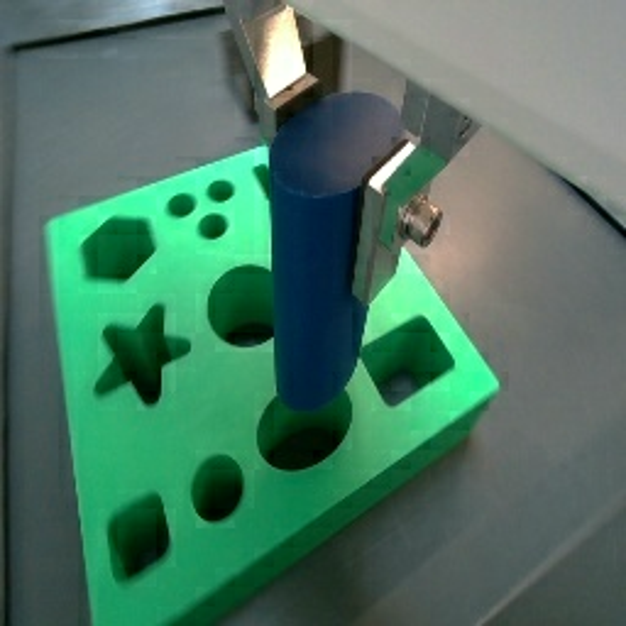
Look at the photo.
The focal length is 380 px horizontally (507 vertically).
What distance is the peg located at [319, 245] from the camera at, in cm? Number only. 12.1
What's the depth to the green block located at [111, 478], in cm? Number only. 19.5
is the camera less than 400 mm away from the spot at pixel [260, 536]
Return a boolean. True
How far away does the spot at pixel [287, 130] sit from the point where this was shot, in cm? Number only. 12.6
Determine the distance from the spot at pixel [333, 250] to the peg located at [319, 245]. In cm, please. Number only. 0.5
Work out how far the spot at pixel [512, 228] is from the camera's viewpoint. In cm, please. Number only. 37.5
